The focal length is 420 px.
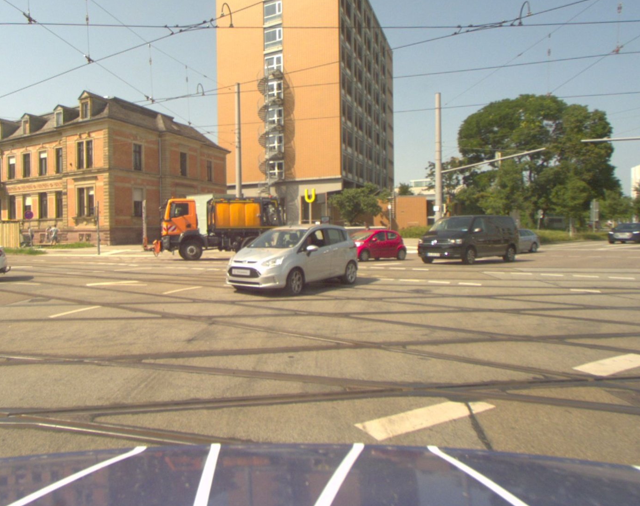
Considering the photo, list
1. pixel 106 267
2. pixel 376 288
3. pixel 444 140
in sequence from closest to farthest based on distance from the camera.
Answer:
1. pixel 376 288
2. pixel 106 267
3. pixel 444 140

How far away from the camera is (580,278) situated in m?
13.8

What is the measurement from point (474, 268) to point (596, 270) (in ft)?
10.8

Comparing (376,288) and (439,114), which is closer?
(376,288)

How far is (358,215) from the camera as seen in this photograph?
183ft

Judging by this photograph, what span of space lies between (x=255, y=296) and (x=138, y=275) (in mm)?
5941

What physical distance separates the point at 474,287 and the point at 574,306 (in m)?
2.61

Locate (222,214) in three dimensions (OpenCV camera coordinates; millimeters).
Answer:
(-4801, -1826, 19886)

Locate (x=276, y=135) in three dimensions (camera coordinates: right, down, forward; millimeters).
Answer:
(-6319, -16071, 57386)

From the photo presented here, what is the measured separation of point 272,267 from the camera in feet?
31.1

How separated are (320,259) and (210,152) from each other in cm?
4086

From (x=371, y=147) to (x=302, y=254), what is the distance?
2671 inches

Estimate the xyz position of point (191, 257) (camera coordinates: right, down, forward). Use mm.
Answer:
(-6209, 237, 19402)

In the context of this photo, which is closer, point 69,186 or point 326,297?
point 326,297

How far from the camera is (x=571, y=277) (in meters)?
13.9

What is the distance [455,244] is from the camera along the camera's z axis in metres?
17.8

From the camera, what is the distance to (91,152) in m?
33.3

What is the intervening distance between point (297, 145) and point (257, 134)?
20.6 feet

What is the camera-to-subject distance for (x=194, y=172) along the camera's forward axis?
43.1 meters

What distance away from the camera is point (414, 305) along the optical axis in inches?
354

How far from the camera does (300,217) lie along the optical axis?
57546mm

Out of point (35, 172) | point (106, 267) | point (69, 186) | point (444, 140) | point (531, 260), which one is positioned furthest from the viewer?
point (35, 172)

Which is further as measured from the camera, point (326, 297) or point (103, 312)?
point (326, 297)
